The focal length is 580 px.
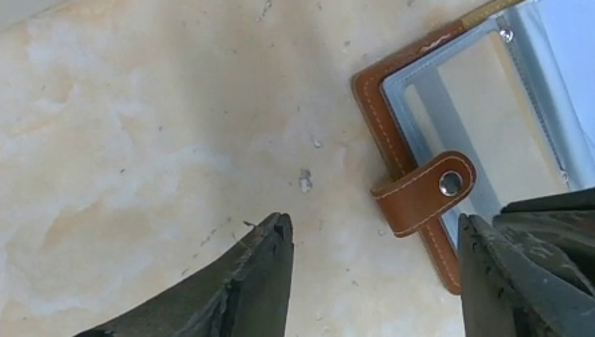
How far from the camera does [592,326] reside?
7.4 cm

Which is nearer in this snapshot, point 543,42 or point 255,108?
point 255,108

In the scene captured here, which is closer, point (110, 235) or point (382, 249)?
point (110, 235)

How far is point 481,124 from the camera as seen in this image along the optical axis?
235 millimetres

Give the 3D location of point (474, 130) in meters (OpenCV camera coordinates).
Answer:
(0.074, -0.016, 0.235)

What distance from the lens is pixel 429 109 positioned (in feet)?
0.744

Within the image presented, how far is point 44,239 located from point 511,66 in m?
0.187

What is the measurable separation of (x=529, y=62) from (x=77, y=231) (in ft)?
0.615

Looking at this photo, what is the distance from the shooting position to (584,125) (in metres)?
0.253

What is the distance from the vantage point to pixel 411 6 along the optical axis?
23.2cm

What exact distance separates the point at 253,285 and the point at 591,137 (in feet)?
0.695

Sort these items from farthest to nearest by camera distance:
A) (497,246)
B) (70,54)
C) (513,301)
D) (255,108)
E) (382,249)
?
1. (382,249)
2. (255,108)
3. (70,54)
4. (497,246)
5. (513,301)

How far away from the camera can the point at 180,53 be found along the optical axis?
0.664ft

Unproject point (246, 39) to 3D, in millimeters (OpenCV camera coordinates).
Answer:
(-17, -46, 209)

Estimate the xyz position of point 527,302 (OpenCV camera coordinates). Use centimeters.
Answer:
(3.5, 2.1, 8.5)

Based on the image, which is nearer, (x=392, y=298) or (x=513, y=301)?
(x=513, y=301)

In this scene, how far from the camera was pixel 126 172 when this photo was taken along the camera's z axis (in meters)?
0.200

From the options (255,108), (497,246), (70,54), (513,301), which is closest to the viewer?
(513,301)

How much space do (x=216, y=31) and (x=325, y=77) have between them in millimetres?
43

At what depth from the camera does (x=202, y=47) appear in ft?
0.671

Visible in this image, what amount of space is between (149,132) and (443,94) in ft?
0.369

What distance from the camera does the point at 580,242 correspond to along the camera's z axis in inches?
6.36

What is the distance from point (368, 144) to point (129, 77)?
91mm
